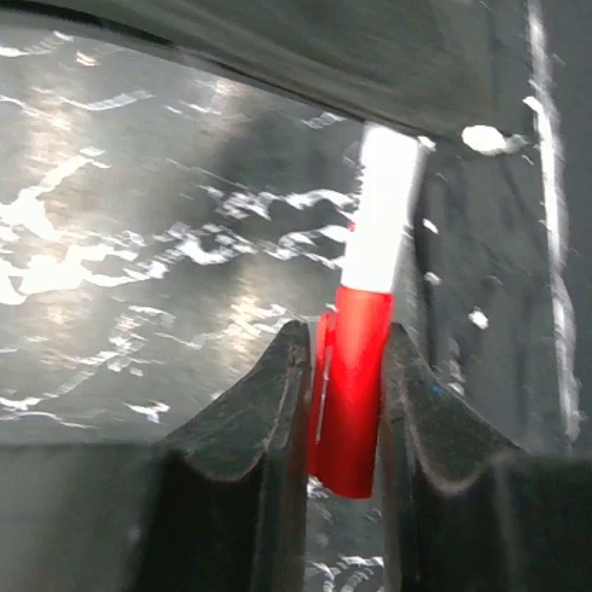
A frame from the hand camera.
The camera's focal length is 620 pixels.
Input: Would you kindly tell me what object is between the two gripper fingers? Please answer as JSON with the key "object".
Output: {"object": "red and white marker"}
Input: Estimate the distance from the camera to the red cap @ (346, 394). In inches, please. Digits only.
Output: 4.6
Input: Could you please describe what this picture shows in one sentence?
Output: Two dark gripper fingers hold a red and white marker above a shiny, wrinkled black surface.
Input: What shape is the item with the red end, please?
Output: Long and roughly cylindrical
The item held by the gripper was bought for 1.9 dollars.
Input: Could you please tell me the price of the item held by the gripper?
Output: 1.9 dollars
